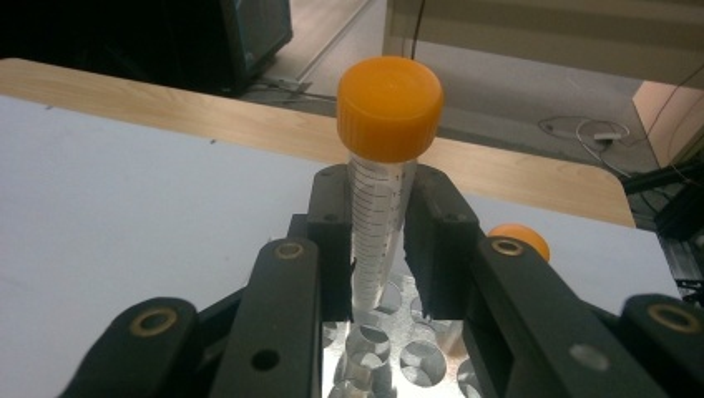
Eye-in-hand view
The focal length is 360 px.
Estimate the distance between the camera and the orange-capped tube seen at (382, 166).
about 69 millimeters

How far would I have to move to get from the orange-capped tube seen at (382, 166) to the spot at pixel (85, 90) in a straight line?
about 528 millimeters

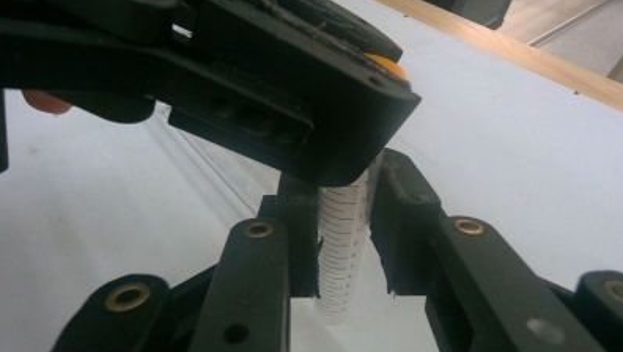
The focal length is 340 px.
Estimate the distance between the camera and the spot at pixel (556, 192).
about 227 millimeters

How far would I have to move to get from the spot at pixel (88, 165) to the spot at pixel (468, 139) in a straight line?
about 272 millimeters

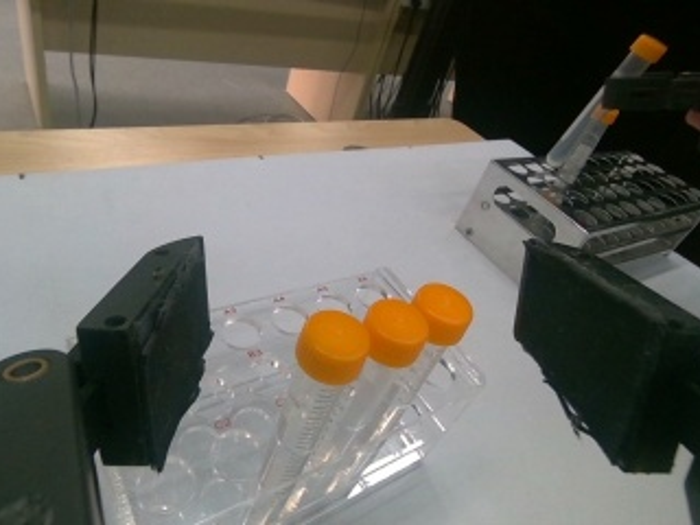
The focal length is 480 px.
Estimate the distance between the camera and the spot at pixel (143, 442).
about 69 millimeters

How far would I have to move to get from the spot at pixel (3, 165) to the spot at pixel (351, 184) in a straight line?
about 296 millimeters

